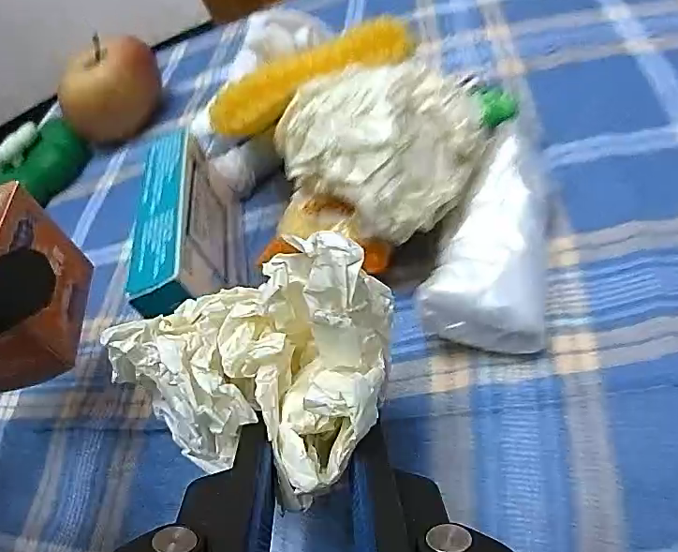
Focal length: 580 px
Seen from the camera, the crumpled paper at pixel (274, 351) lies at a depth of 10.6 cm.
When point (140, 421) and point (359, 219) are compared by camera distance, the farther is point (140, 421).
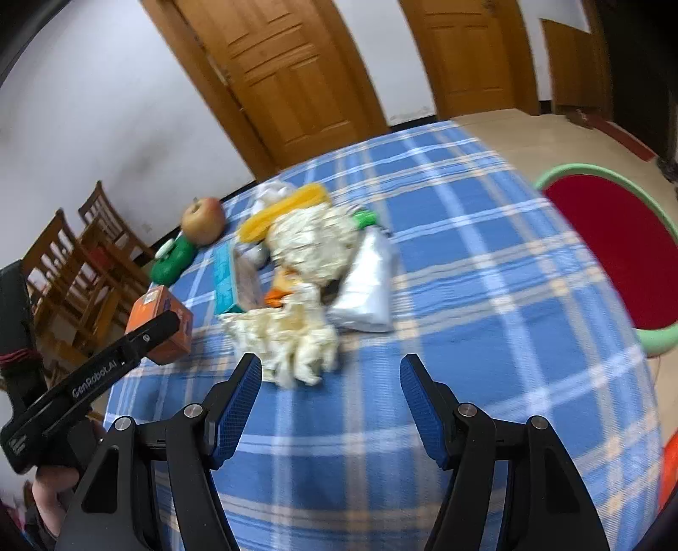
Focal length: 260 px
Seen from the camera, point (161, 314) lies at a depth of 16.5 cm.
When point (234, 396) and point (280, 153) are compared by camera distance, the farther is point (280, 153).
